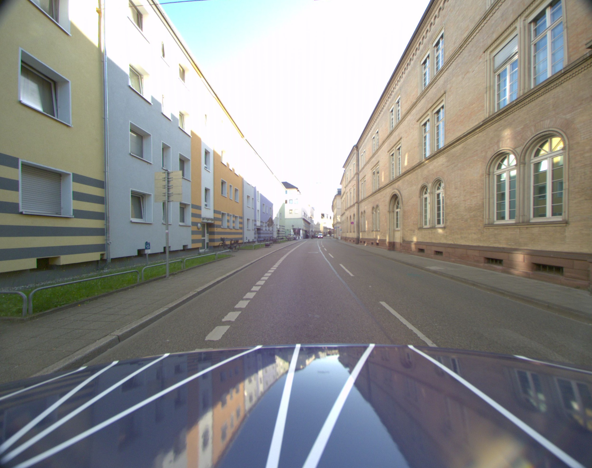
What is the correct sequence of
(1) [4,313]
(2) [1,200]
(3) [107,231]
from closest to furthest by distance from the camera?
1. (1) [4,313]
2. (2) [1,200]
3. (3) [107,231]

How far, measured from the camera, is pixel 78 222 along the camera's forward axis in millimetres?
6997

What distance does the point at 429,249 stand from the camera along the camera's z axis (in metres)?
12.6

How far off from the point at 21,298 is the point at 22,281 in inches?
32.7

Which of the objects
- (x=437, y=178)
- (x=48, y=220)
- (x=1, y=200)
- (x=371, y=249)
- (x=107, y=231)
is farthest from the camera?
(x=371, y=249)

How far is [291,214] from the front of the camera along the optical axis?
66.5 meters

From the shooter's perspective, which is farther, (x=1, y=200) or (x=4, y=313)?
(x=1, y=200)

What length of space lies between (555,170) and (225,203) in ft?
61.9

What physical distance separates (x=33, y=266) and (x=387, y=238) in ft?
67.2

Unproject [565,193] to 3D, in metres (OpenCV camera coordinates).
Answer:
(7.42, -1.10, 5.92)

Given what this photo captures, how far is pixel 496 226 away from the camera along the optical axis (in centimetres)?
836

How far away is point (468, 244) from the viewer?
9.64m

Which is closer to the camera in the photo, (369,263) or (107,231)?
(107,231)

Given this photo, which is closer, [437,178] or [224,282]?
[224,282]

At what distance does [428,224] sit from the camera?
13.2 m

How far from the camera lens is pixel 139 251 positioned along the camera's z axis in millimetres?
9485

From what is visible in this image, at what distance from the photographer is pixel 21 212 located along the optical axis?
5.80 meters

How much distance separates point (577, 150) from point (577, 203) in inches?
53.4

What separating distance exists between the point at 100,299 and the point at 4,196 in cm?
333

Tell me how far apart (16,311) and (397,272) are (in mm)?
11109

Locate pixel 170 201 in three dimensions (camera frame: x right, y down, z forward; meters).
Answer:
(-4.05, -1.04, 7.13)

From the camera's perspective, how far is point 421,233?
45.0ft

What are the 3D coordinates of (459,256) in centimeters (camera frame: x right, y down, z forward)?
(762, 105, 1008)
